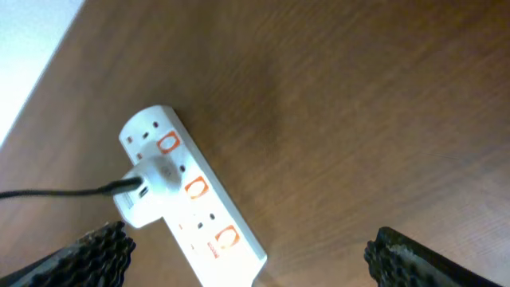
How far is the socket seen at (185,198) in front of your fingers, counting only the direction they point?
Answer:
Approximately 0.134 metres.
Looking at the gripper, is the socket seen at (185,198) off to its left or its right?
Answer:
Left, I think.
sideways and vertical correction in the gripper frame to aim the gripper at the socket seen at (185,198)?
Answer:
It's 0.066 metres left and 0.082 metres down in the gripper's frame.
